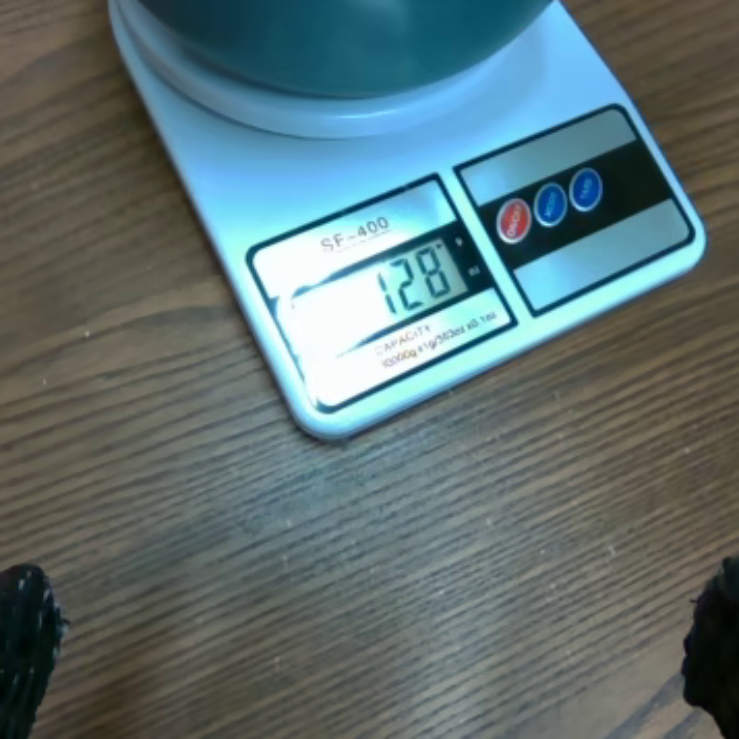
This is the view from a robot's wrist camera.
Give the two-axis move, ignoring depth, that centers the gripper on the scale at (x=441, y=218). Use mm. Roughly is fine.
right by 18 / up by 21
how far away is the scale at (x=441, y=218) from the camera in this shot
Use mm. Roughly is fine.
214
